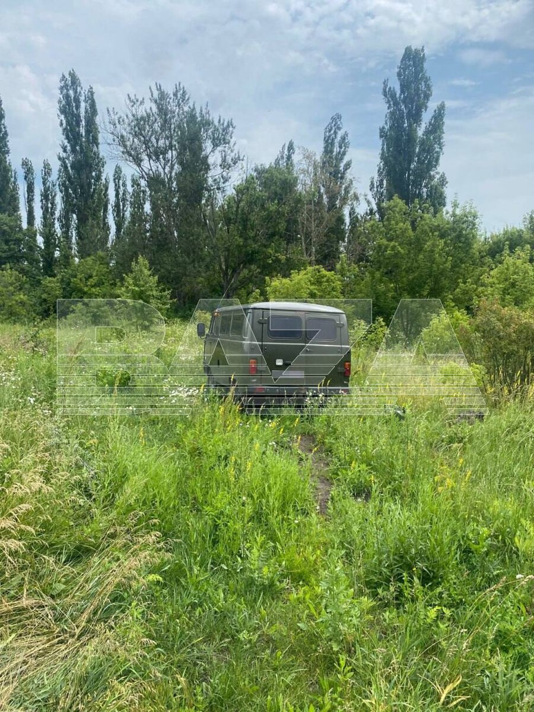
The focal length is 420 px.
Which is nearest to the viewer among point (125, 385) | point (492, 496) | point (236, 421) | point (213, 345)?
point (492, 496)

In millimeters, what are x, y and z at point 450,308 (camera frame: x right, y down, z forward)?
(4956, -1293, 11297)

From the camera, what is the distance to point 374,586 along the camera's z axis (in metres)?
2.28

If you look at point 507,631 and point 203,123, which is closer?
point 507,631

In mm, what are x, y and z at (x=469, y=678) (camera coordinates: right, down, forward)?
(843, 1341, 1735)

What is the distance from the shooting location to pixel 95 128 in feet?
81.2

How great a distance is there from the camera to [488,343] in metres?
5.83

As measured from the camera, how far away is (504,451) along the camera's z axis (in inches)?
149

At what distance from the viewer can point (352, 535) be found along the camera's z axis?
2.60 m

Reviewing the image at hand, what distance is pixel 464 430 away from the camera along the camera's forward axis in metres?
4.24

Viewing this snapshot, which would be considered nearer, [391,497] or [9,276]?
[391,497]

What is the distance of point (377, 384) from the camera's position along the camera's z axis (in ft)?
19.5

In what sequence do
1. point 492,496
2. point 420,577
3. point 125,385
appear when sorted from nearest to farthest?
point 420,577, point 492,496, point 125,385

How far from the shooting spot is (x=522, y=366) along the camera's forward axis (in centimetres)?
568

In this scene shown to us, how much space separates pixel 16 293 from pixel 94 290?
200 inches

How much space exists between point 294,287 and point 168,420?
8015 millimetres

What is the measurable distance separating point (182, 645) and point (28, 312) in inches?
660

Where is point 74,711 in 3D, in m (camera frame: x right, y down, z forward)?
(-0.74, 1.37, 1.60)

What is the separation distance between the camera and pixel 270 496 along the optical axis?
291cm

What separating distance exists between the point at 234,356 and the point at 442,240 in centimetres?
1117

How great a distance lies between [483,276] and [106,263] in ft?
64.1

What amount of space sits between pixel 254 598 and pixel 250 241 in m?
21.9

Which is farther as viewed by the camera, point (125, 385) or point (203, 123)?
point (203, 123)
